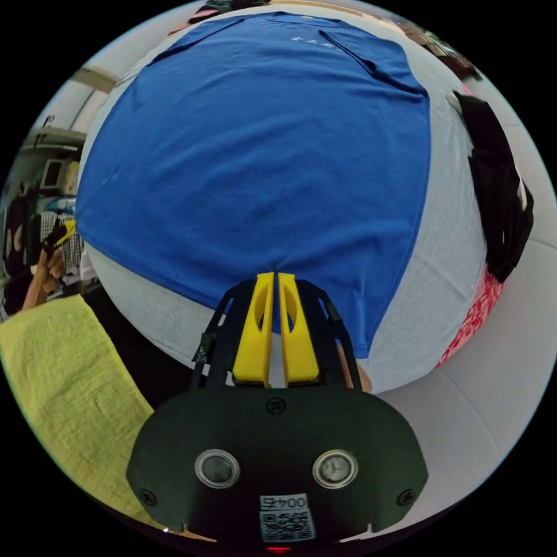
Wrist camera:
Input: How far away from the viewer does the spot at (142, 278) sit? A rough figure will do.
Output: around 0.19 m
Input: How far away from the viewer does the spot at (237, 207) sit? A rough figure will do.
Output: around 0.16 m
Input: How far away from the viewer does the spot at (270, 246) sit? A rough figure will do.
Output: around 0.17 m
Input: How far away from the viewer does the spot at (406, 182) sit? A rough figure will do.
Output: around 0.14 m
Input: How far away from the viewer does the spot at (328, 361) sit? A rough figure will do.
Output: around 0.06 m
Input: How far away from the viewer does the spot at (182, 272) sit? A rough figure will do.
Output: around 0.18 m
